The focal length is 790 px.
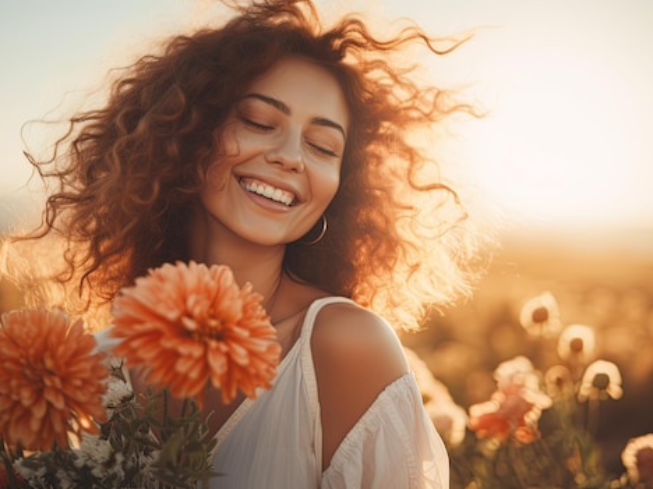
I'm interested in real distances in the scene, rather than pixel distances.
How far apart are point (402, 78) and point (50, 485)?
4.96 ft

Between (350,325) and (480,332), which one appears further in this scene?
(480,332)

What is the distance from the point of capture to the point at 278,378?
1.73 m

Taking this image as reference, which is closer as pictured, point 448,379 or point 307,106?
point 307,106

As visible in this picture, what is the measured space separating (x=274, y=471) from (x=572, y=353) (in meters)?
1.38

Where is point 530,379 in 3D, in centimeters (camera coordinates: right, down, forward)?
(60, 40, 235)

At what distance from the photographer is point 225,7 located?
2186mm

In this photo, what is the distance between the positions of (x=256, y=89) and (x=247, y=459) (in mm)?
876

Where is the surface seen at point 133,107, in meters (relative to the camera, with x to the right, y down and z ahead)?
(-0.54, -0.38, 2.19)

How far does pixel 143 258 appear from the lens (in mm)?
2190

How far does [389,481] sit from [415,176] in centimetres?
101

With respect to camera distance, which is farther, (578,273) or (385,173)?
(578,273)

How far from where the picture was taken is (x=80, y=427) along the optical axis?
1.02 metres

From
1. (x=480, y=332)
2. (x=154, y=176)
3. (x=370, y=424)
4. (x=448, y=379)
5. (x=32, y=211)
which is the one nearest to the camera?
(x=370, y=424)

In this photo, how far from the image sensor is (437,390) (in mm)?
2751

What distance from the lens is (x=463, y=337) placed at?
5030 mm

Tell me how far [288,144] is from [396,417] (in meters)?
0.67

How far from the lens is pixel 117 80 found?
2.29 meters

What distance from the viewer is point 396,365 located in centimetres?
178

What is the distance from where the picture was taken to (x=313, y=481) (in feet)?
5.48

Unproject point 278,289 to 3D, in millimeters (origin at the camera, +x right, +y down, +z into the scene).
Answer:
(-126, 116, 2055)

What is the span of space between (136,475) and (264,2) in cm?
141

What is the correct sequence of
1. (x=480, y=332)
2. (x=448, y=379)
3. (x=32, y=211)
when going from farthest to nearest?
(x=480, y=332) > (x=448, y=379) > (x=32, y=211)
